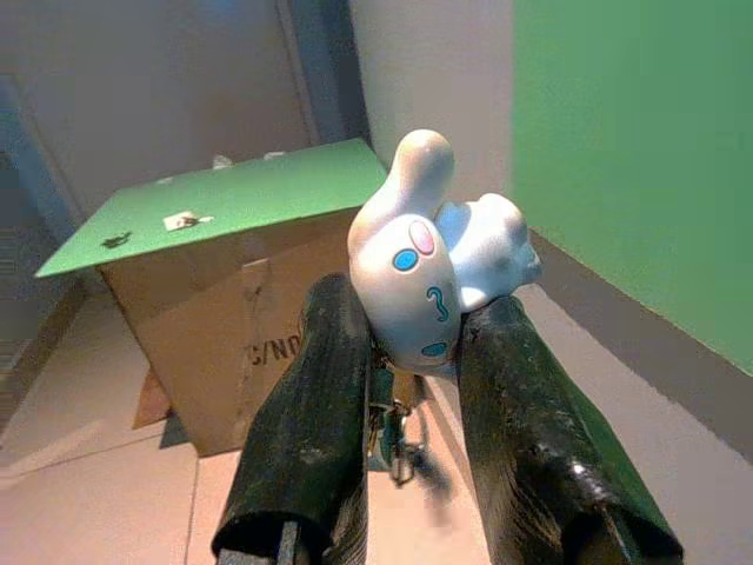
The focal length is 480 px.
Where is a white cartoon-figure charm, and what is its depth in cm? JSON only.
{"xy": [430, 261], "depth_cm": 8.4}
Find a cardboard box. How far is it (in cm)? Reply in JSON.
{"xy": [237, 299], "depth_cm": 81.3}
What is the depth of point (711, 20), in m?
0.185
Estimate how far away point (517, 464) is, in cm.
6.1
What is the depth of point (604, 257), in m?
0.284
